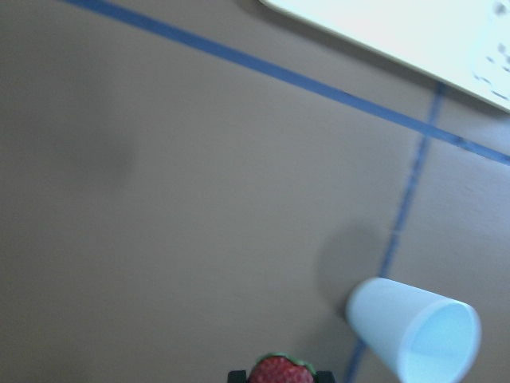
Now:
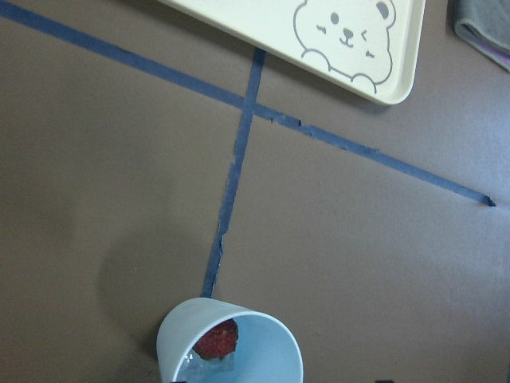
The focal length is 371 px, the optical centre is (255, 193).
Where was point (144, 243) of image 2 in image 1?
[348, 238]
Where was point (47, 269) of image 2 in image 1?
[290, 256]
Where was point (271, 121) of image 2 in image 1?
[440, 140]
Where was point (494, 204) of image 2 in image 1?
out of view
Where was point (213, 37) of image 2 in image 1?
[408, 73]
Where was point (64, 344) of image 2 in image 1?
[297, 306]
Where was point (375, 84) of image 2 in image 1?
out of view
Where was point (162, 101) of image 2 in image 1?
[368, 130]
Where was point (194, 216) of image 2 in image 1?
[380, 218]
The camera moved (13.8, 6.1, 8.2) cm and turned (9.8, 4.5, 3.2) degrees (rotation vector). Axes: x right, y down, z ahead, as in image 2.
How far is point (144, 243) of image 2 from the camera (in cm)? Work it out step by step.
Same point in image 1: (348, 238)
Lens distortion: small
Corrected for the turn = (348, 238) rotated by (-9.8, -4.5, -3.2) degrees = (324, 298)
Disparity in x = 324 - 144 = 180 px
Pixels from centre = 324 - 255 = 69 px
Depth = (focal length * move right - pixels from centre * move ahead) / disparity = (371 * 13.8 - 69 * 8.2) / 180 = (5119.8 - 565.8) / 180 = 4554 / 180 = 25.3 cm
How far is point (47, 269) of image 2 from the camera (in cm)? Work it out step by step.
Same point in image 1: (290, 256)
Lens distortion: small
Corrected for the turn = (290, 256) rotated by (-9.8, -4.5, -3.2) degrees = (267, 322)
Disparity in x = 267 - 47 = 220 px
Pixels from centre = 267 - 255 = 12 px
Depth = (focal length * move right - pixels from centre * move ahead) / disparity = (371 * 13.8 - 12 * 8.2) / 220 = (5119.8 - 98.4) / 220 = 5021.4 / 220 = 22.8 cm
